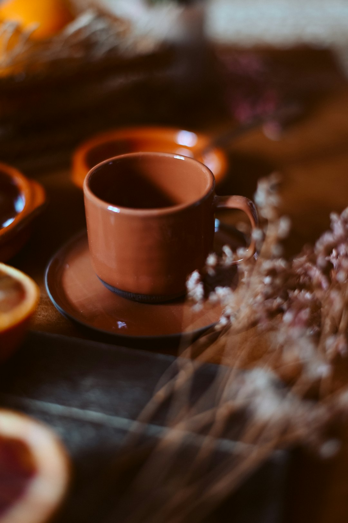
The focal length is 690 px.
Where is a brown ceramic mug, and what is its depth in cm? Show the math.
Location: (152, 221)
Endpoints: (105, 284), (198, 162)
Span in pixels = √((198 - 105)² + (284 - 162)²) = 153 px
Actual span ≈ 9.8 cm
Distance from the camera = focal length · actual span / span in pixels = 690 · 9.8 / 153 = 44.2 cm
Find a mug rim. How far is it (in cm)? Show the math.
Location: (153, 209)
Endpoints: (83, 191), (214, 183)
Span in pixels = √((214 - 83)² + (191 - 183)²) = 131 px
Actual span ≈ 8.0 cm
Distance from the camera = focal length · actual span / span in pixels = 690 · 8.0 / 131 = 42.1 cm
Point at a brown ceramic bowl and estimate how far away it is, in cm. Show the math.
Location: (146, 145)
Endpoints: (75, 151), (221, 149)
Span in pixels = √((221 - 75)² + (151 - 149)²) = 146 px
Actual span ≈ 13.4 cm
Distance from the camera = focal length · actual span / span in pixels = 690 · 13.4 / 146 = 63.3 cm
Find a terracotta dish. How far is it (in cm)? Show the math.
Location: (119, 309)
Endpoints: (47, 287), (221, 309)
Span in pixels = √((221 - 47)² + (309 - 287)²) = 175 px
Actual span ≈ 11.6 cm
Distance from the camera = focal length · actual span / span in pixels = 690 · 11.6 / 175 = 45.7 cm
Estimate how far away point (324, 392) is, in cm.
41.2
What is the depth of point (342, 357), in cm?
43.7
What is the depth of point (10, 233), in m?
0.476
